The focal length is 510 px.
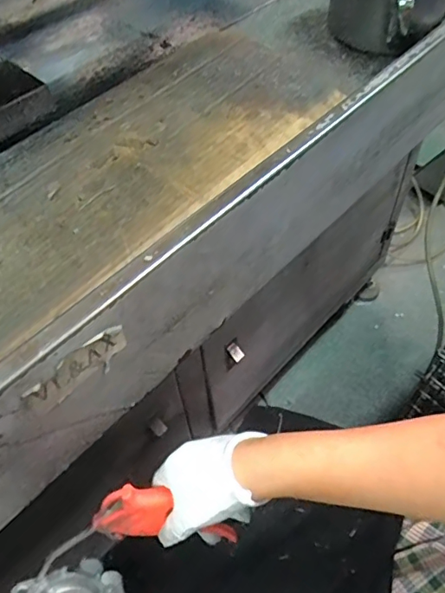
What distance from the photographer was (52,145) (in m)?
0.450

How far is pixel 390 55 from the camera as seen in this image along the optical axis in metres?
0.539

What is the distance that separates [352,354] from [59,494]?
0.793 meters

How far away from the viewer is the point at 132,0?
26.26 inches

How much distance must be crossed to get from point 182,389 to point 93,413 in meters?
0.382

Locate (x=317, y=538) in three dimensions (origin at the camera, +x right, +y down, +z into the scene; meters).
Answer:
(0.092, 0.235, 0.505)

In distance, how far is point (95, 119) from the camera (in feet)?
1.525

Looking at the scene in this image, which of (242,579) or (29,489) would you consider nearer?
(29,489)

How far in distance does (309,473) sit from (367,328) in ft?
3.239

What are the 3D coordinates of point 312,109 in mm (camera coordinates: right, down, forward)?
(85, -177, 477)

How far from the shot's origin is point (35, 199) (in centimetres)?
41.9

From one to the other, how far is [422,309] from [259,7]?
0.986m

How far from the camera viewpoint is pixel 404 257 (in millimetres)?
1448

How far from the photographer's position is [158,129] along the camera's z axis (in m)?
0.461

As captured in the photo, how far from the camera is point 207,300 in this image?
444 millimetres

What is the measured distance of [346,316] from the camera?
1321 mm

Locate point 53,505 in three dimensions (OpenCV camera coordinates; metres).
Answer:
(-0.236, 0.291, 0.733)

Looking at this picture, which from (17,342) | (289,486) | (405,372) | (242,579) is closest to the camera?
(17,342)

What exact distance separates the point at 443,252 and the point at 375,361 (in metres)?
0.433

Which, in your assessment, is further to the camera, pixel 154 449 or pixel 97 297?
pixel 154 449

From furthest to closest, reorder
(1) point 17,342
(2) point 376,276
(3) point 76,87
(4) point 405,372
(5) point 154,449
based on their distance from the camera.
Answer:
(2) point 376,276
(4) point 405,372
(5) point 154,449
(3) point 76,87
(1) point 17,342

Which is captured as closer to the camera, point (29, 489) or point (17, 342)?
point (17, 342)

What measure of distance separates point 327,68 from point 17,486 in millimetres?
484
